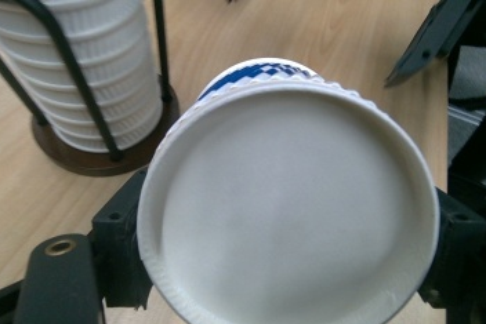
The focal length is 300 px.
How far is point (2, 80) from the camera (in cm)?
24.4
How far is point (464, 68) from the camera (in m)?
1.303
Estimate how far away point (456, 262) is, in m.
0.072
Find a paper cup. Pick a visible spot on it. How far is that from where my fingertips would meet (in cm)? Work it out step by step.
Where the fingertips would meet: at (266, 182), depth ≈ 11.2 cm
Paper cup: at (289, 214), depth ≈ 7.3 cm
Forward = object depth - fingertip depth = 7.3 - 11.2 = -3.9 cm
Right of the fingertips ≈ 0.2 cm
Down from the fingertips ≈ 0.5 cm
Straight-line distance = √(forward² + right² + down²) = √((-3.9)² + 0.2² + 0.5²) = 3.9 cm
